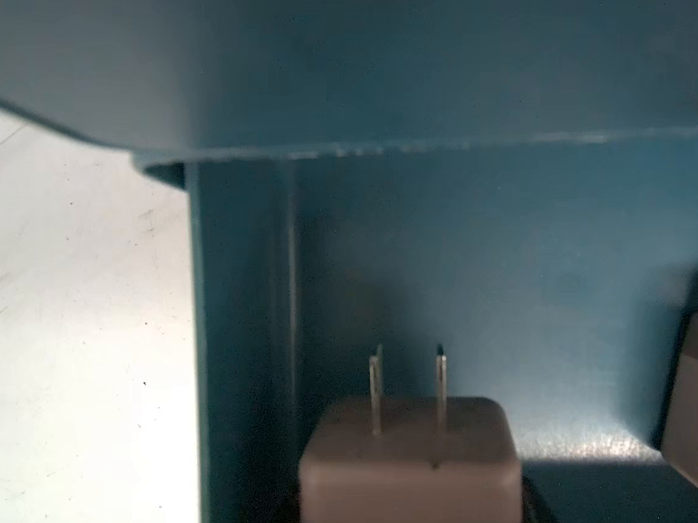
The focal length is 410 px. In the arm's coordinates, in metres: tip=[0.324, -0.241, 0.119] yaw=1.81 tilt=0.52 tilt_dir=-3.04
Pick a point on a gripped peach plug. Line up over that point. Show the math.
Gripped peach plug: at (411, 465)
Going straight down, the gripper lands at: (401, 493)
Offset right in the picture ≈ 0.001 m
Offset up in the picture ≈ 0.015 m
Picture right, in the arm's axes = (cos(yaw), sin(yaw)) = (cos(1.81), sin(1.81)) = (-0.237, 0.972)
Picture up, in the arm's axes = (-sin(yaw), cos(yaw)) = (-0.972, -0.237)
Move = offset right × picture right + offset up × picture up = 0.001 × (-0.237, 0.972) + 0.015 × (-0.972, -0.237) = (-0.015, -0.003) m
Goal = tip + move = (0.324, -0.241) + (-0.015, -0.003) = (0.309, -0.244) m
Distance to move = √((-0.015)² + (-0.003)²) = 0.015 m
Lined up before the move (within 0.02 m)? 0.015 < 0.02, so yes
